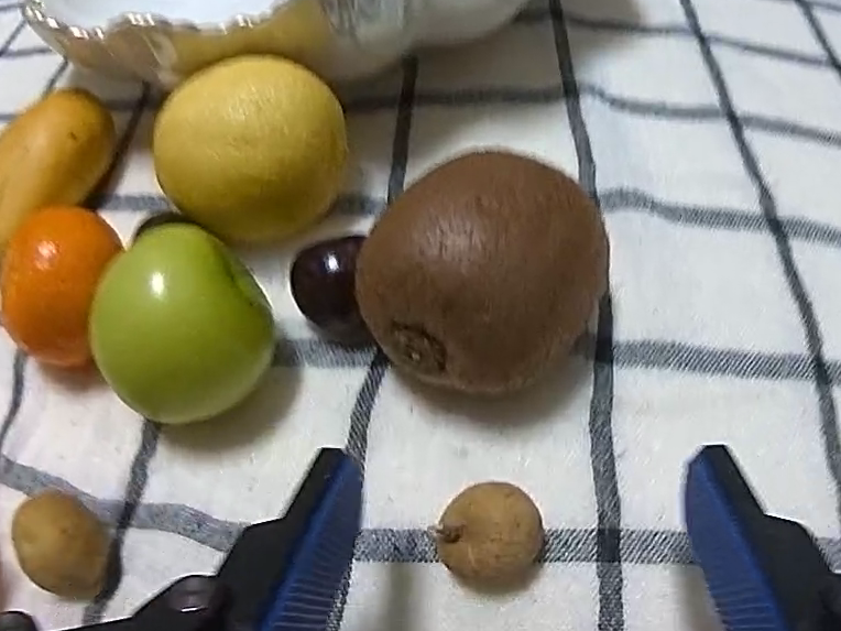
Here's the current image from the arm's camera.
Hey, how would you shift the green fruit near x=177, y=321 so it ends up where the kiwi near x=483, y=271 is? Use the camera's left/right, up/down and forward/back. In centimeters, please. Right 6.9 centimeters, up 1.1 centimeters, forward 0.3 centimeters
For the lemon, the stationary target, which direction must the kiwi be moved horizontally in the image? Left
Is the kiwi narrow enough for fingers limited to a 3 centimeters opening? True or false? False
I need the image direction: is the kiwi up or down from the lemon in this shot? Down
